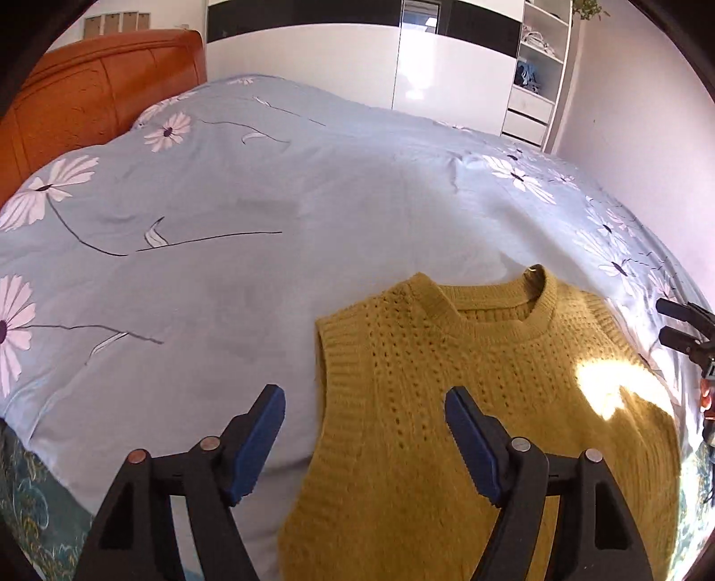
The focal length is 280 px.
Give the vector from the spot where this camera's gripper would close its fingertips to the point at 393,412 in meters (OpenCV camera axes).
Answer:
(0.024, 0.033, 0.061)

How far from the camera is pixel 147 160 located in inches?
14.81

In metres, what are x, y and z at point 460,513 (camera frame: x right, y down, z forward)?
(0.067, 0.129, 0.143)

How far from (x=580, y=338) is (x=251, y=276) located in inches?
15.00

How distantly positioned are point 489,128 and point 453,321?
163.7 centimetres

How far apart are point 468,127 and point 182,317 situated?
167.7 cm

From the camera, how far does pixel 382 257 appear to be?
0.33 m

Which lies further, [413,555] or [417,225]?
[417,225]

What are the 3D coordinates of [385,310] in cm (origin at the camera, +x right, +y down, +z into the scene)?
(2.2, -0.7, 24.9)

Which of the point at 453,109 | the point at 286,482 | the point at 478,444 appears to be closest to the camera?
the point at 478,444

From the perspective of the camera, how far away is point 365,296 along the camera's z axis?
289 millimetres

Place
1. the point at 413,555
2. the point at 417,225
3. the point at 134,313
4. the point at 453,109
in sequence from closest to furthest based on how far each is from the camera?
the point at 413,555 → the point at 134,313 → the point at 417,225 → the point at 453,109

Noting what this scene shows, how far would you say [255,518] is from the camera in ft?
0.49

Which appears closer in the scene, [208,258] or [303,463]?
[303,463]

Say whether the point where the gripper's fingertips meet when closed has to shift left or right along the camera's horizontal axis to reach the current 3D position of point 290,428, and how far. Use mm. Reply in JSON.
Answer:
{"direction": "left", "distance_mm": 53}

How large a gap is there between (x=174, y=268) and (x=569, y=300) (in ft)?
1.66

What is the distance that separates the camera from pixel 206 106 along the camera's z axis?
49.2 centimetres

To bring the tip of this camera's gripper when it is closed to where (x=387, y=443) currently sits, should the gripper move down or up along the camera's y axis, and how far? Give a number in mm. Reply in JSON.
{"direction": "down", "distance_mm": 51}

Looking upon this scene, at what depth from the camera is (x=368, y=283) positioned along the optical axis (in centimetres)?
30.1

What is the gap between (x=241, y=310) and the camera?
26.8 centimetres

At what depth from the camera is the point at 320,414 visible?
209 millimetres

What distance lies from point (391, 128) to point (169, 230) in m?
0.75

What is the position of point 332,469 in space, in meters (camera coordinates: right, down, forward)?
(-0.018, 0.099, 0.162)

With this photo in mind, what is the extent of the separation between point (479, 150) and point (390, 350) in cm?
82.3

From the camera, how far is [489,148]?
2.523ft

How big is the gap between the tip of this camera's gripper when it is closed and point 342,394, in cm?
7.4

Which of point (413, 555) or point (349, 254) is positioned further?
point (349, 254)
